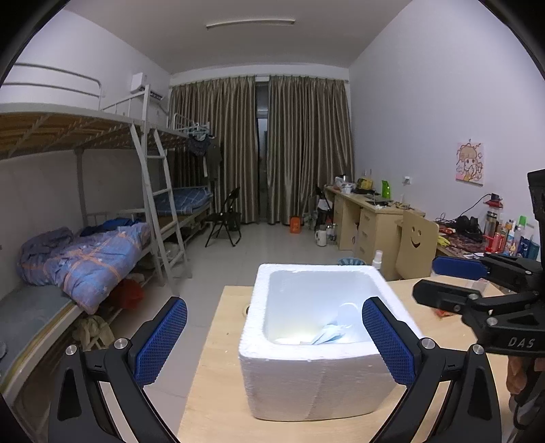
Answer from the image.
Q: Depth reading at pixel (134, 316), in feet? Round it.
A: Roughly 4 ft from the viewpoint.
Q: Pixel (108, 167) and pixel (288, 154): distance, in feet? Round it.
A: roughly 9 ft
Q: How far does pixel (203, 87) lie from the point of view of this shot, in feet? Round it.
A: Roughly 10 ft from the viewpoint.
